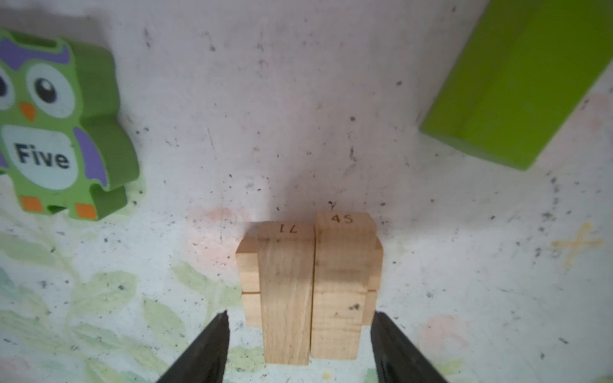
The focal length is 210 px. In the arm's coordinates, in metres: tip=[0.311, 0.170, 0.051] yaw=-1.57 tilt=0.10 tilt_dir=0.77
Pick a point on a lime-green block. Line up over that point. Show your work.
Lime-green block: at (537, 52)
Spot straight below the gripper: (299, 307)
Error right in the picture ≈ 0.069 m
Error up in the picture ≈ 0.097 m
Picture right, in the arm's axes = (cos(yaw), sin(yaw)) = (cos(-1.57), sin(-1.57)) = (0.001, -1.000)
Picture up, in the arm's axes = (-sin(yaw), cos(yaw)) = (1.000, 0.001)
Move = error right × picture right + error up × picture up = 0.069 × (0.001, -1.000) + 0.097 × (1.000, 0.001) = (0.097, -0.069) m
Goal = tip + move = (0.311, 0.170) + (0.097, -0.069) = (0.408, 0.101) m
Length of the move = √(0.097² + (-0.069)²) = 0.119 m
Lined up to begin with (within 0.02 m)? 0.119 ≥ 0.02, so no
